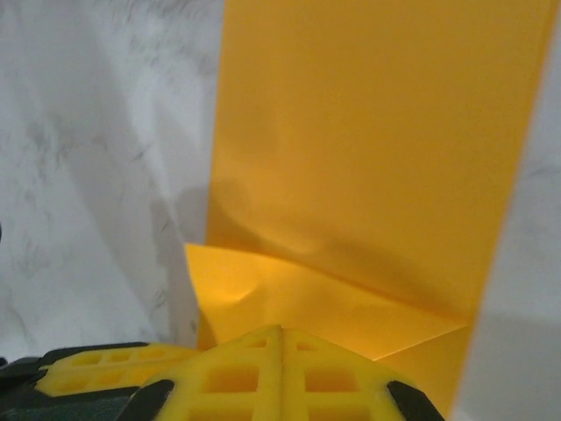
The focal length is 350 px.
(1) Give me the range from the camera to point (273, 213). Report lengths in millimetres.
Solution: Point (273, 213) sits about 120 millimetres away.
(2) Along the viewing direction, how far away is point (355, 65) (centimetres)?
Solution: 9.7 centimetres, roughly.
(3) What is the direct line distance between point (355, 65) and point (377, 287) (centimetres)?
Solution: Roughly 6.3 centimetres.
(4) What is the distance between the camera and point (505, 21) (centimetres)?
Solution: About 7.5 centimetres.
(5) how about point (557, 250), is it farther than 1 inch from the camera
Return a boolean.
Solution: true
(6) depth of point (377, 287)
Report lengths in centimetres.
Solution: I'd estimate 9.8 centimetres.
